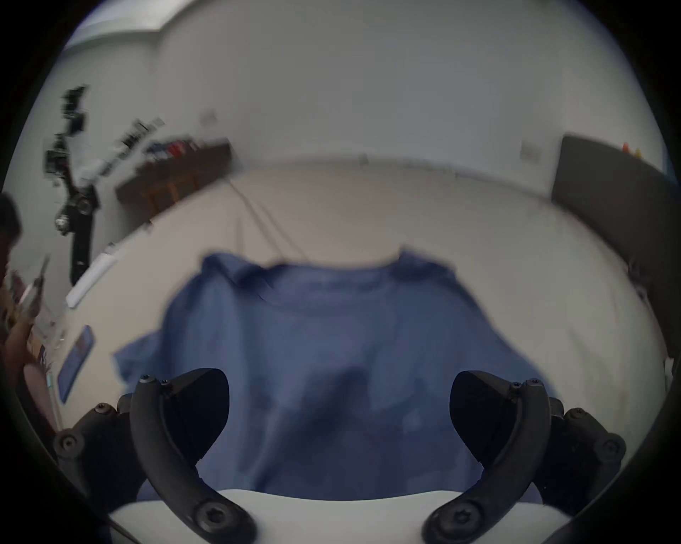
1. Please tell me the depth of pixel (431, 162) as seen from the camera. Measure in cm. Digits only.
99
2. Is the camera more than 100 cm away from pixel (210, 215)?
No.
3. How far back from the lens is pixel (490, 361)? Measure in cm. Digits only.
15
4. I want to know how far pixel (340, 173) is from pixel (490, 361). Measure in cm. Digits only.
79
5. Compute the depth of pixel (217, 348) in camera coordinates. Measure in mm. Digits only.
167
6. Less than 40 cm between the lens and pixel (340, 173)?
No.
